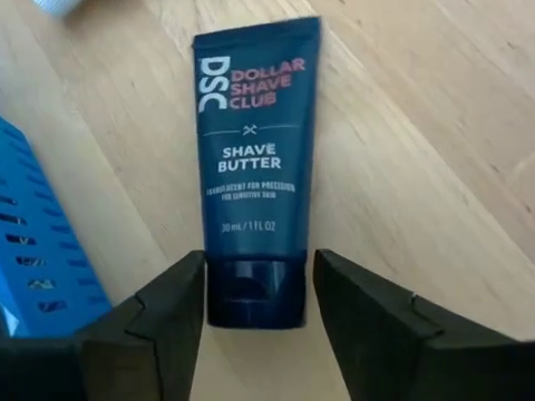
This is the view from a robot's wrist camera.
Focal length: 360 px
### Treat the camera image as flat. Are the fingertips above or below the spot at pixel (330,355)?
above

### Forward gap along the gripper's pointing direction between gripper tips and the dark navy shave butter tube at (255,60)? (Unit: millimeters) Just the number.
27

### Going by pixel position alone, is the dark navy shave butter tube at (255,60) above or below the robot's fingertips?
above

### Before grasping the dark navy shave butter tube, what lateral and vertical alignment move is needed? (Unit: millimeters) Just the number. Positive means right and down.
[0, -58]

